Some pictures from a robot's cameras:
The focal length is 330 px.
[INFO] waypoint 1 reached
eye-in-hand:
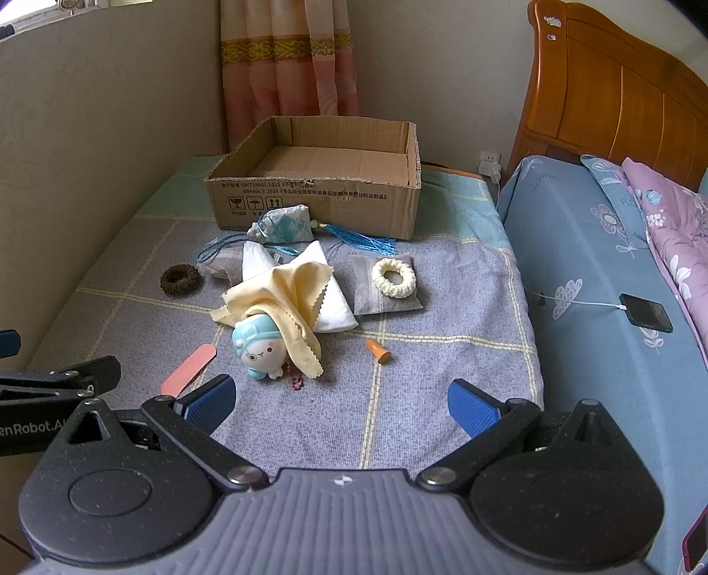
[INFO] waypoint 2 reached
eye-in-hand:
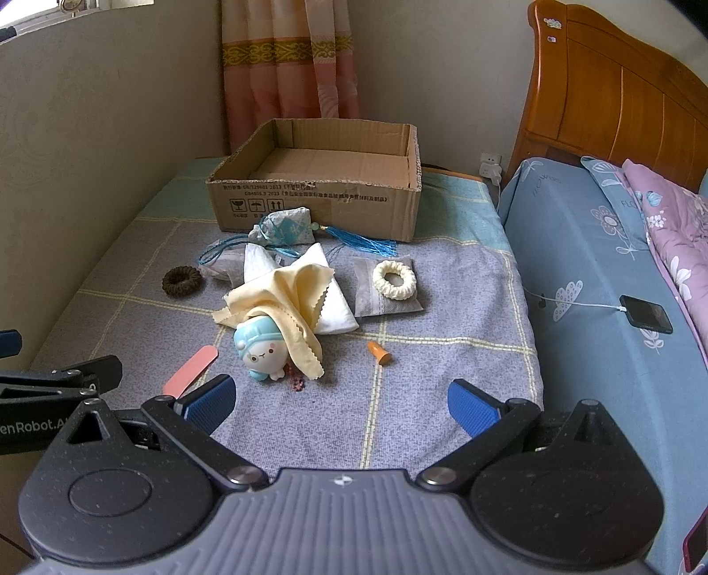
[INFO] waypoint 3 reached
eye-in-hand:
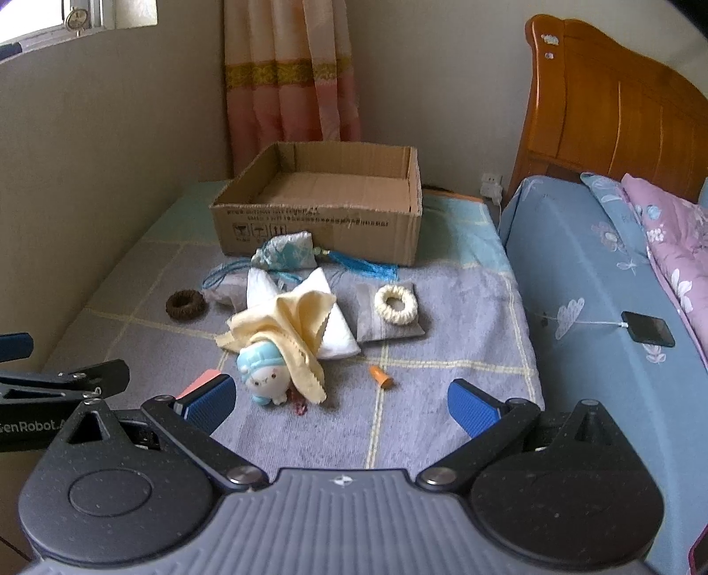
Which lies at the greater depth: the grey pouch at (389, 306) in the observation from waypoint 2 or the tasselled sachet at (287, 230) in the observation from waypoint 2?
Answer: tasselled sachet
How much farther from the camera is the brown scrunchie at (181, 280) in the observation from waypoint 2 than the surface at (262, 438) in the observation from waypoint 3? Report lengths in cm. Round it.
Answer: 10
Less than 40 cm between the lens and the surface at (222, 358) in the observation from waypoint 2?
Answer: yes
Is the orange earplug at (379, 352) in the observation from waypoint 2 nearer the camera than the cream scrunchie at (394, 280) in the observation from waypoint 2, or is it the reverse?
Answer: orange earplug
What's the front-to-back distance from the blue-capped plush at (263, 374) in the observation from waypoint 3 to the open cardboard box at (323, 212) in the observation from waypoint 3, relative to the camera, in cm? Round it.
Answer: 10
